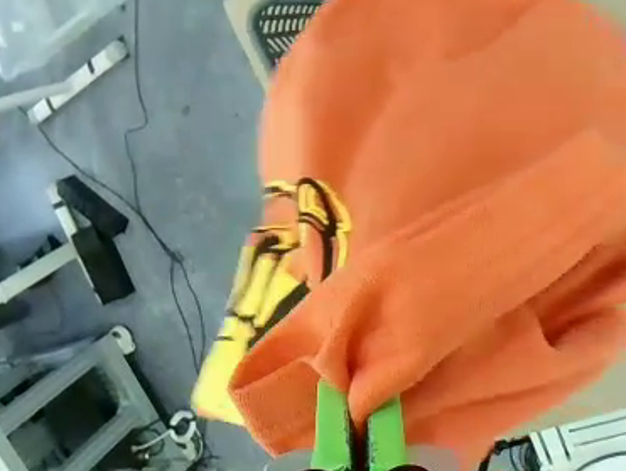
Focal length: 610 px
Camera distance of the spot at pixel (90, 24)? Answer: around 1.70 m
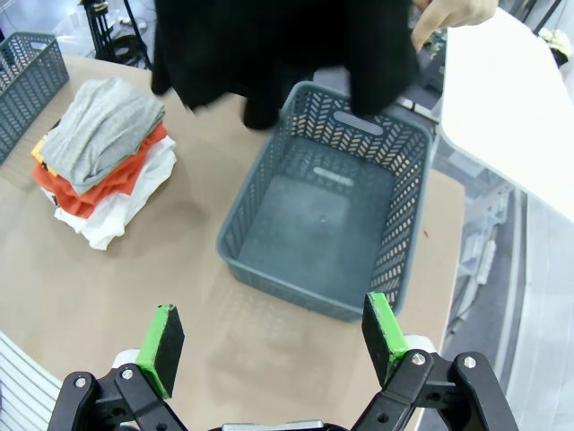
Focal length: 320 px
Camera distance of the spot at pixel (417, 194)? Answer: around 0.42 m
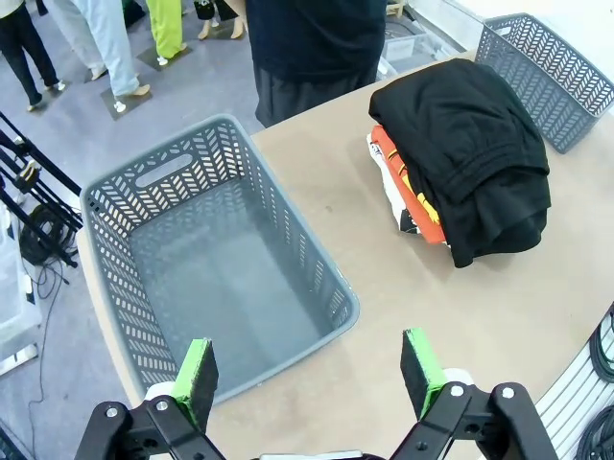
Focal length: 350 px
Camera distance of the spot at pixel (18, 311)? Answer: around 1.24 m
